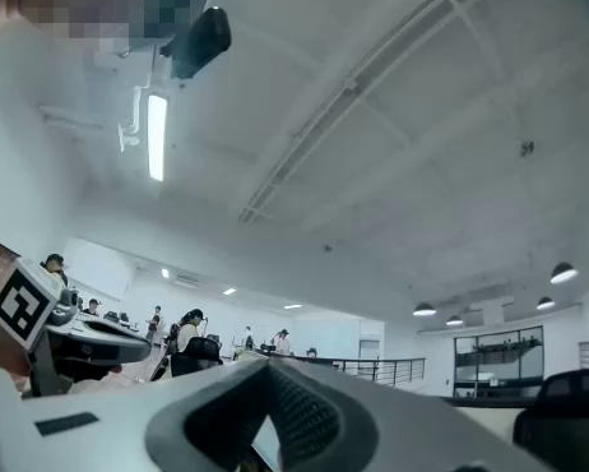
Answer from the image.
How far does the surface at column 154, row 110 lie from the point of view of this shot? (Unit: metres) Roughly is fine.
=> Somewhere near 1.3 metres.
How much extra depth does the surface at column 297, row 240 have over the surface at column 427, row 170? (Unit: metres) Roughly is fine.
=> 1.6 metres behind.
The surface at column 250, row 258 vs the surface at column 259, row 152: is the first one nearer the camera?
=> Nope
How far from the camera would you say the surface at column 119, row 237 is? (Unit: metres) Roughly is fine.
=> That's 2.5 metres.
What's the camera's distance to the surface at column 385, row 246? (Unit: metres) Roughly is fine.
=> About 4.3 metres from the camera.
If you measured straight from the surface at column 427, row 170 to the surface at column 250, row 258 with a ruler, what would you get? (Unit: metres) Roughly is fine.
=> About 3.3 metres, straight-line.
